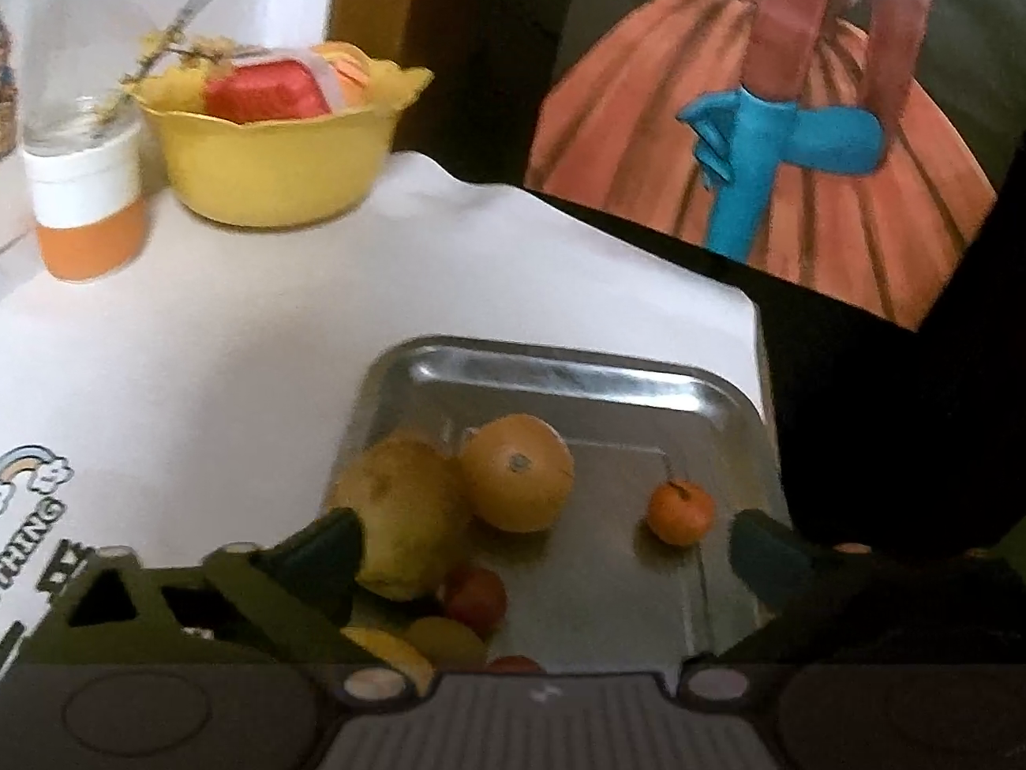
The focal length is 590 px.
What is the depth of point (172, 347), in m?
0.269
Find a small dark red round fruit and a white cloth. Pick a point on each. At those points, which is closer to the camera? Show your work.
Small dark red round fruit: at (473, 595), depth: about 19.5 cm
White cloth: at (189, 385), depth: about 25.5 cm
Compare the depths: 19.5 < 25.5
Closer: small dark red round fruit
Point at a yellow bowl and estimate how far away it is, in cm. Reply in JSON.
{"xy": [276, 171], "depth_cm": 31.8}
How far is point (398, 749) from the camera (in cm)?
4.7
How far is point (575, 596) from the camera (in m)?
0.222
